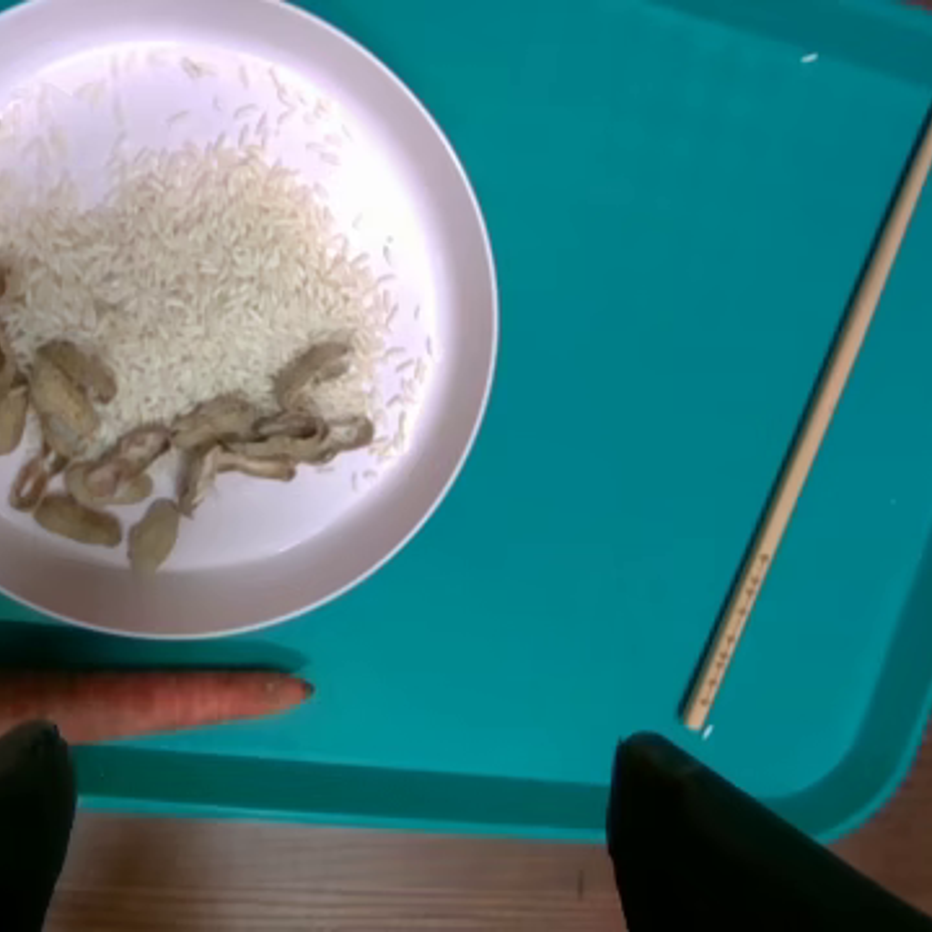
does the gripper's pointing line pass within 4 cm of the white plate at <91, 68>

no

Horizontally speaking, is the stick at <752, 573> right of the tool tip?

yes

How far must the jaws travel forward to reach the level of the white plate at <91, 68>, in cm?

18.8

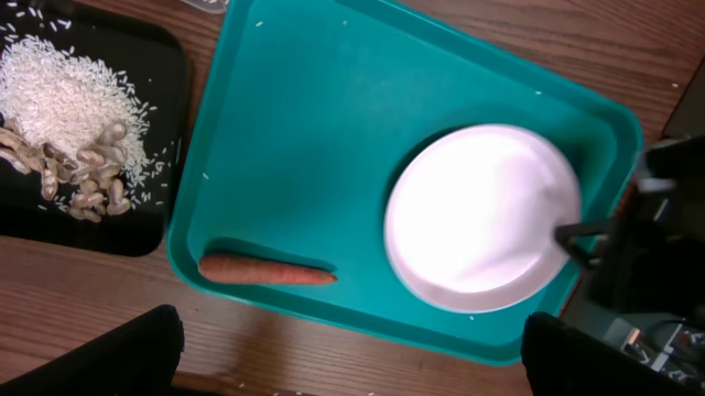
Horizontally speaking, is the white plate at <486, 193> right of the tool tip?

yes

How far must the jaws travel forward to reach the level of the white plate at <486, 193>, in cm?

25.4

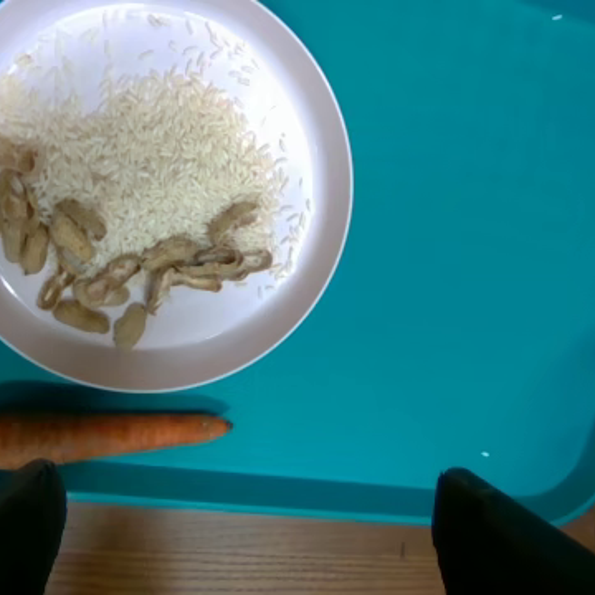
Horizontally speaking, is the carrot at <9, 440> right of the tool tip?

no

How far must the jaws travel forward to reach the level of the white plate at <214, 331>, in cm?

16.9

